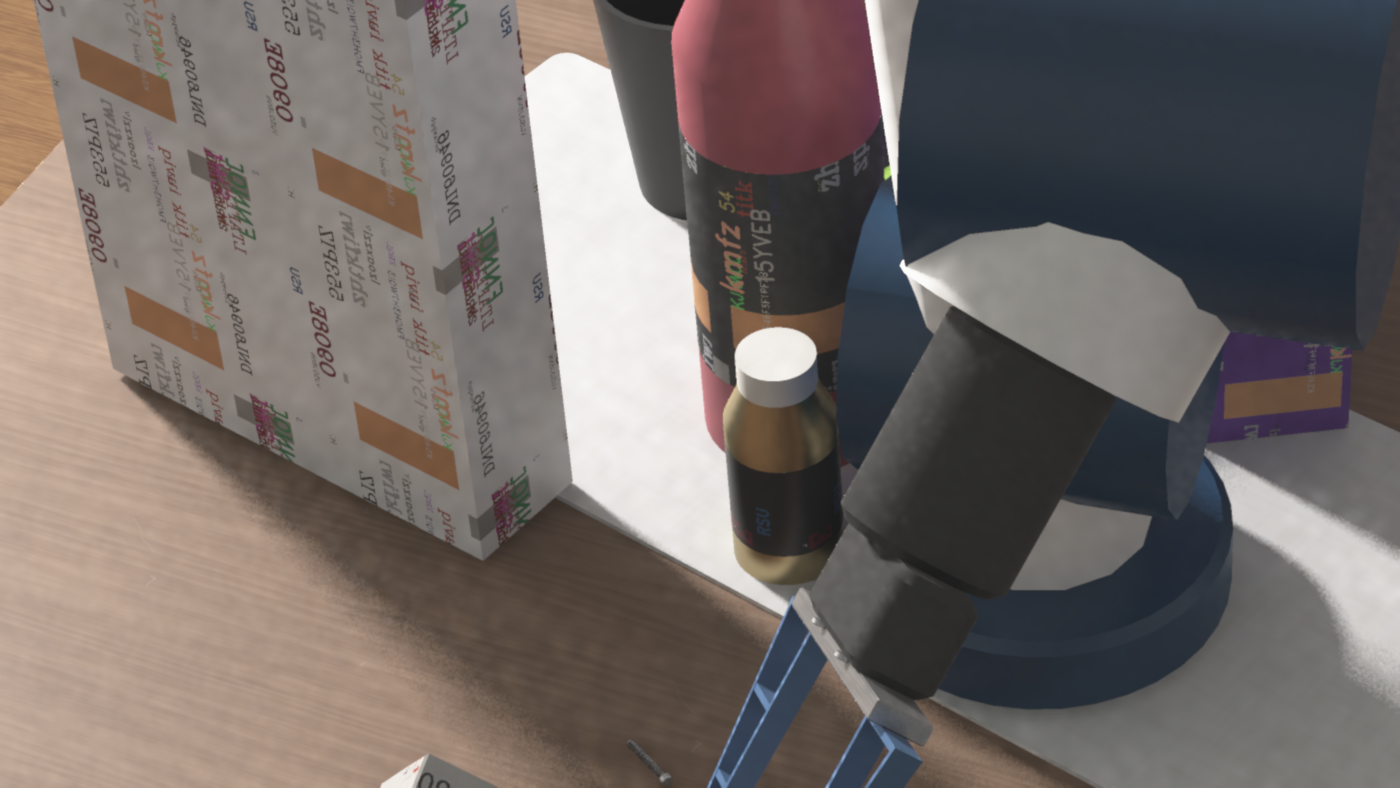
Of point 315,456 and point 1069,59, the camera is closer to point 1069,59.
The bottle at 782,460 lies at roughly 1.49 m from the camera.
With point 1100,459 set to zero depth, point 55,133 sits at 1.94 m.
